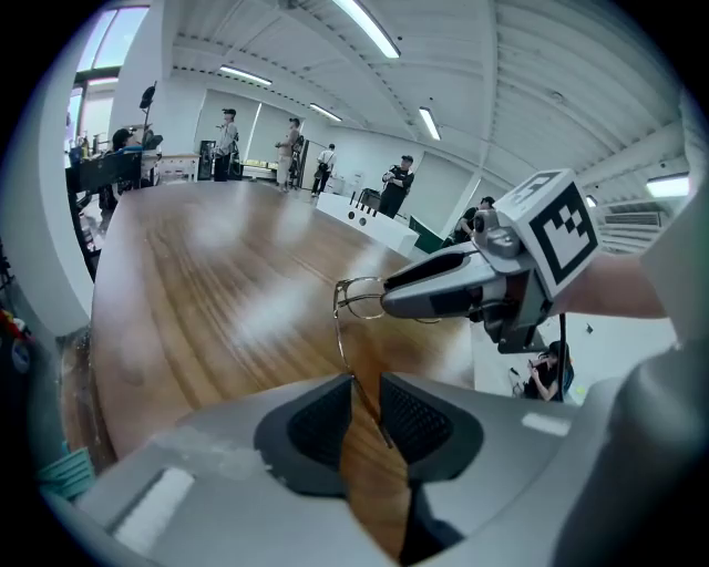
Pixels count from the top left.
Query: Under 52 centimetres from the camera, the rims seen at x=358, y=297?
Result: Yes
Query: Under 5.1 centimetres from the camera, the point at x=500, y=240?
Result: No
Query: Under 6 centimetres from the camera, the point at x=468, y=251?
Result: No
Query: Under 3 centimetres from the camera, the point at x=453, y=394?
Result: No
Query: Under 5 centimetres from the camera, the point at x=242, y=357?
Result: No
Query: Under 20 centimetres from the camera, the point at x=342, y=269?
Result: No
